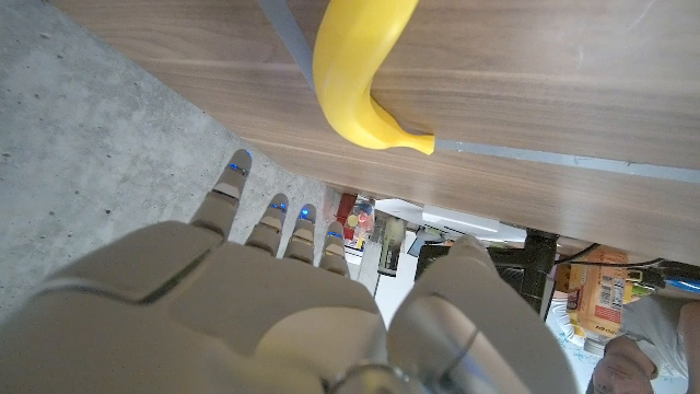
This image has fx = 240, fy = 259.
### Measure the straight-line distance from the toy banana located at x=356, y=81 to point x=573, y=162.
19.3 centimetres.

### Estimate the camera's range to the toy banana located at x=356, y=81.
13.6 centimetres.

### which one closer to camera, point x=342, y=108 or point x=124, y=14?
Point x=342, y=108.

### Say the depth of point x=629, y=80.
12.0 centimetres.

### Please estimate how far point x=629, y=80 lies from point x=124, y=14.
33.0 centimetres.

